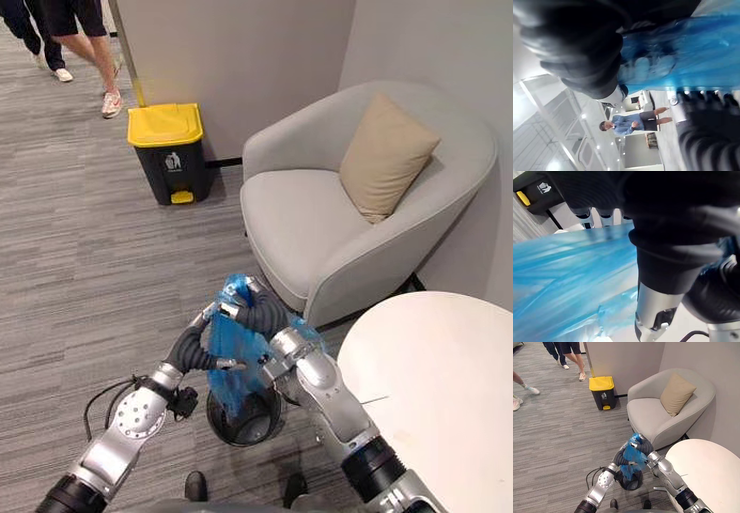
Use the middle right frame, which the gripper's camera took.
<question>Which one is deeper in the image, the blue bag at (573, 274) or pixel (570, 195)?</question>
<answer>the blue bag at (573, 274)</answer>
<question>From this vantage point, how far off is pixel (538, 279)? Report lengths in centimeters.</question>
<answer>about 13.0 centimeters</answer>
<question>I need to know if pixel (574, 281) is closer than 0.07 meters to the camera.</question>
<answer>no</answer>
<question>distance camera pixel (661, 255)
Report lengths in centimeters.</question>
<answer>about 5.9 centimeters</answer>
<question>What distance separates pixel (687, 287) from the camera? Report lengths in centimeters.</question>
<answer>about 7.0 centimeters</answer>
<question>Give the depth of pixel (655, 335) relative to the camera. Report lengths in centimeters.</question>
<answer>about 8.8 centimeters</answer>
